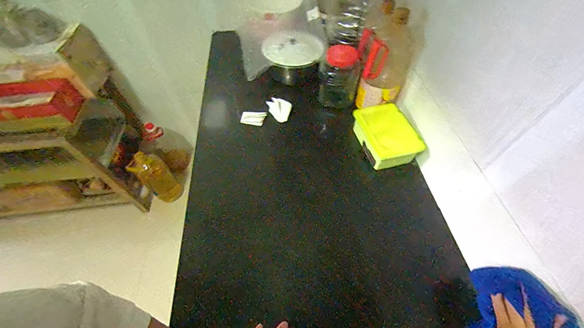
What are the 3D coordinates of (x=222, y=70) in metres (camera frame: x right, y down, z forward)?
(-0.191, -0.257, 0.677)

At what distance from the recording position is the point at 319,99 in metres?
0.743

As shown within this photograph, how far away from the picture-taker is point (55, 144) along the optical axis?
12.28 inches

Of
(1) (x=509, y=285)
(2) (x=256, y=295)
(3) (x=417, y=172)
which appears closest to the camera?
(1) (x=509, y=285)

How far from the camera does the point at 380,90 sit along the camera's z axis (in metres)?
0.667

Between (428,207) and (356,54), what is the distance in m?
0.451

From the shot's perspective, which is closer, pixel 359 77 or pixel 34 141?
pixel 34 141

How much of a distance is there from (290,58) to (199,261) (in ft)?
2.168

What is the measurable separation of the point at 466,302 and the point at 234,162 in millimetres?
568

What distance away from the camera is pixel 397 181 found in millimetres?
616

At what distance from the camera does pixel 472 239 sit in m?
0.598

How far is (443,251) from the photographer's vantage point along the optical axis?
499mm

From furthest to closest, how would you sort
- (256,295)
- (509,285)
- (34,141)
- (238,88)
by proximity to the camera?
(238,88) → (256,295) → (509,285) → (34,141)

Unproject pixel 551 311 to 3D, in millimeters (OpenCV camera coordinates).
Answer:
(353, 202, 336)

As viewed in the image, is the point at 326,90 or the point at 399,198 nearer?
the point at 399,198

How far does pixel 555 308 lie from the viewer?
33.3cm

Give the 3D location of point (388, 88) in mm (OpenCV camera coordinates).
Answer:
(259, -204, 664)

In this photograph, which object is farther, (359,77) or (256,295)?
(359,77)

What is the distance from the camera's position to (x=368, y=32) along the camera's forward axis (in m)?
0.677

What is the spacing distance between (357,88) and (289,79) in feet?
0.755

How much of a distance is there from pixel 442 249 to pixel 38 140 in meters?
0.675

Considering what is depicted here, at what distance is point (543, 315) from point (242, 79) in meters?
0.813

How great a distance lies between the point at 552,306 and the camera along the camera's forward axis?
0.337m
